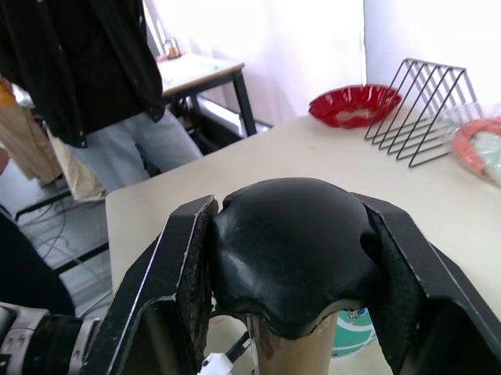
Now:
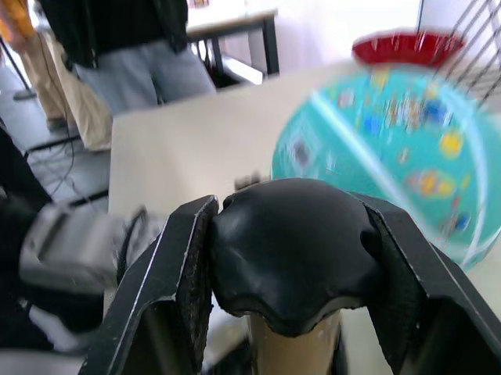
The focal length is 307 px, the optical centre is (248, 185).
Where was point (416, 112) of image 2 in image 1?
hidden
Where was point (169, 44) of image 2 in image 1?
[148, 115]
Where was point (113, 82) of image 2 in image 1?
[101, 154]
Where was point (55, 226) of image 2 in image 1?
[89, 336]
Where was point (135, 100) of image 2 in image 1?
[123, 166]
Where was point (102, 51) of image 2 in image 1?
[90, 131]
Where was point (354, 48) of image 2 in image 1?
[311, 107]
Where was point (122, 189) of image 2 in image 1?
hidden
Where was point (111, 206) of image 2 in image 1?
hidden
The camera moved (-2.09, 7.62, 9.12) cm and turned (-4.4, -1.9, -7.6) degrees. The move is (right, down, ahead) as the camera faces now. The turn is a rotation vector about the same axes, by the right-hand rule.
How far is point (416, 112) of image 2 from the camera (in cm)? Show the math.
In image 1: hidden, so can't triangulate
Depth ~ 16.8 cm
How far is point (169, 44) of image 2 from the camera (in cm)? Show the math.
In image 1: (148, 115)
Lens distortion: small
Corrected for the turn = (148, 115) rotated by (4.4, 1.9, 7.6) degrees = (169, 78)
Shift in y = 78 - 44 = 34 px
Pixels from centre = 78 - 185 = -107 px
Depth = (focal length * move down - pixels from centre * move ahead) / shift = (307 * 7.62 - (-107) * 9.12) / 34 = (2339.34 - (-975.84)) / 34 = 3315.18 / 34 = 97.5 cm
